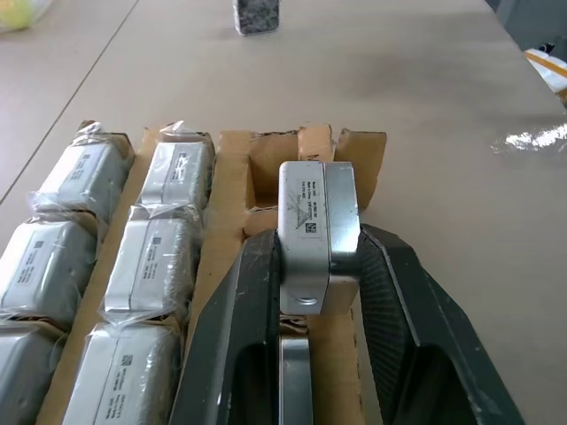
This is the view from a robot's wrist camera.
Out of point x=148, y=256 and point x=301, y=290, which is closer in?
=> point x=301, y=290
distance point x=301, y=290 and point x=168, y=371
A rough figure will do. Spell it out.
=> five centimetres
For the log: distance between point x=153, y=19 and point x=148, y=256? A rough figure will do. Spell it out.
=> thirty-four centimetres
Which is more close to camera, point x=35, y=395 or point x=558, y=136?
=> point x=35, y=395
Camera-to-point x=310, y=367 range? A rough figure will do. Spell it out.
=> twelve centimetres
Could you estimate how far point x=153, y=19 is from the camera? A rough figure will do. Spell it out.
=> thirty-seven centimetres
